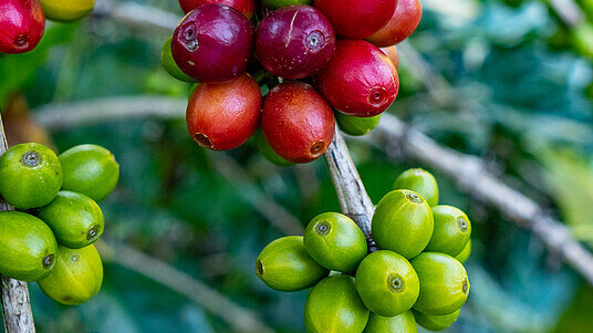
[request] Does a 1.1 inches opening suffice to grasp the dark purple coffee cherry at column 214, row 43 across its width?
[reply] yep
[request] i need the depth for the dark purple coffee cherry at column 214, row 43
Roughly is fine.
[reply] I'd say 5 inches.
